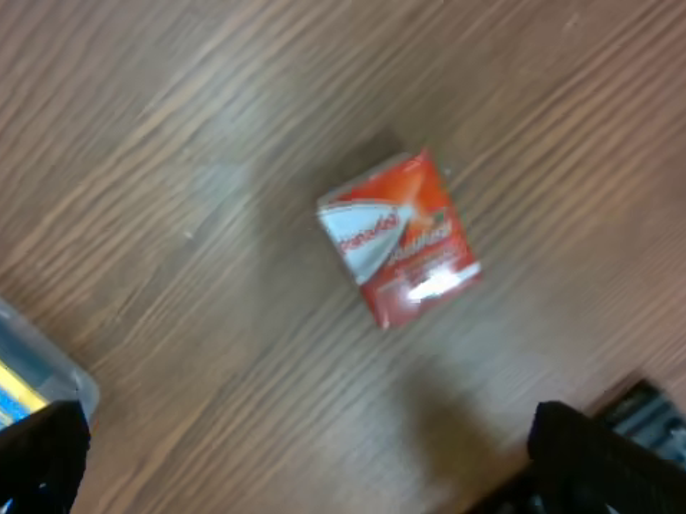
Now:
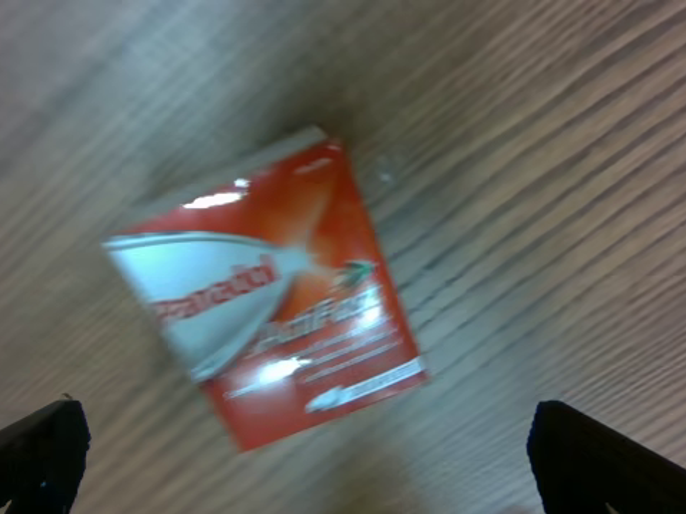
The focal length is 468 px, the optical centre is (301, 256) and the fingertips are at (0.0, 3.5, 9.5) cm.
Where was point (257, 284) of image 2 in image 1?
[389, 227]
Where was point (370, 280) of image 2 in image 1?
[446, 220]
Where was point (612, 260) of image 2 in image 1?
[585, 206]
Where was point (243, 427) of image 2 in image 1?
[385, 311]
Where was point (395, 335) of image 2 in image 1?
[462, 250]
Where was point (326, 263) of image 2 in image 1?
[423, 213]
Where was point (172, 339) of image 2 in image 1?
[348, 261]
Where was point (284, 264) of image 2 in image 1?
[402, 215]
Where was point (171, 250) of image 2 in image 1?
[345, 213]
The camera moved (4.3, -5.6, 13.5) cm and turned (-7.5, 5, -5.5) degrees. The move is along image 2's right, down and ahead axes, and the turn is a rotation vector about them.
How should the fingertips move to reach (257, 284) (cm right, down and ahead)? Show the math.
Match in image 1: (389, 227)
Lens distortion: small
Corrected for the turn = (389, 227) rotated by (7.5, -5, 5.5) degrees = (354, 172)
Parallax in y = 172 - 284 = -112 px
Pixels from centre = 172 - 256 = -84 px
Depth = (focal length * move down - pixels from centre * move ahead) / parallax = (468 * (-5.6) - (-84) * 13.5) / (-112) = (-2620.8 - (-1134)) / (-112) = -1486.8 / (-112) = 13.3 cm
Right of the camera = (x - centre x) * depth / focal length = (257 - 301) * 13.3 / 468 = -1.3 cm
Down from the camera = (y - centre y) * depth / focal length = (284 - 256) * 13.3 / 468 = 0.8 cm
Offset = (right, down, depth) - fingertips = (-1.3, 0.8, 13.3) - (0.0, 3.5, 9.5) = (-1.3, -2.7, 3.8) cm
Would the fingertips close on that exact spot? no
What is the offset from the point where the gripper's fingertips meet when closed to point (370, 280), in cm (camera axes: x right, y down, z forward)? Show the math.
Match in image 1: (446, 220)
Lens distortion: small
Corrected for the turn = (446, 220) rotated by (7.5, -5, 5.5) degrees = (410, 171)
Parallax in y = 171 - 280 = -109 px
Pixels from centre = 171 - 256 = -85 px
Depth = (focal length * move down - pixels from centre * move ahead) / parallax = (468 * (-5.6) - (-85) * 13.5) / (-109) = (-2620.8 - (-1147.5)) / (-109) = -1473.3 / (-109) = 13.5 cm
Right of the camera = (x - centre x) * depth / focal length = (370 - 301) * 13.5 / 468 = 2.0 cm
Down from the camera = (y - centre y) * depth / focal length = (280 - 256) * 13.5 / 468 = 0.7 cm
Offset = (right, down, depth) - fingertips = (2.0, 0.7, 13.5) - (0.0, 3.5, 9.5) = (2.0, -2.8, 4.0) cm
Would the fingertips close on that exact spot? no
